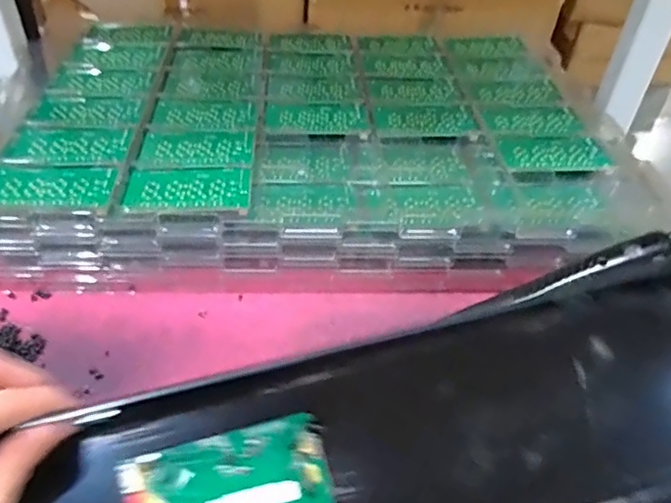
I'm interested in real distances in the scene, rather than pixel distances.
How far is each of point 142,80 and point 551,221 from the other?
471 millimetres

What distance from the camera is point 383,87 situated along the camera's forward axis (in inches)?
27.41

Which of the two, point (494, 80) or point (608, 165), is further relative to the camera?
point (494, 80)

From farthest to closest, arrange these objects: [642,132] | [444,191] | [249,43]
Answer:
[642,132] > [249,43] > [444,191]

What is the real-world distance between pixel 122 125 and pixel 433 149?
31.7 centimetres

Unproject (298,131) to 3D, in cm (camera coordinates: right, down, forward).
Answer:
(-3.8, -12.2, 61.2)

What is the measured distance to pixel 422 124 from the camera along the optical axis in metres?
0.64

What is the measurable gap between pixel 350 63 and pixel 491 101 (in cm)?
18.1

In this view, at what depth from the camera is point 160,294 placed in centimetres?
51.5

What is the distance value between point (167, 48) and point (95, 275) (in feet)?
1.20

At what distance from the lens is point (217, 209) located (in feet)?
1.64

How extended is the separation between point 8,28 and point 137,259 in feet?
1.26

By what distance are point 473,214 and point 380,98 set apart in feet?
0.68

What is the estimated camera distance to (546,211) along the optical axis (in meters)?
0.54

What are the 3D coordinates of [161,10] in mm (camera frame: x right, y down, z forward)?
(-346, -476, 1193)

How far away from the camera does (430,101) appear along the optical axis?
2.241ft

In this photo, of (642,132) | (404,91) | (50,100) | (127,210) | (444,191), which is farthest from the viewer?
(642,132)

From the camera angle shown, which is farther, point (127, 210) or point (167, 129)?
point (167, 129)

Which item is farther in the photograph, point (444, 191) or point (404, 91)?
point (404, 91)

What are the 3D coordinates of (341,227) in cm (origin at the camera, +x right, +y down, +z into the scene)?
(0.5, -2.0, 50.0)

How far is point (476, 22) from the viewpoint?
1.25m

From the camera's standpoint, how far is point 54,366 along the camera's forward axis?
456 mm

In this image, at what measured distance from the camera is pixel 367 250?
1.676ft
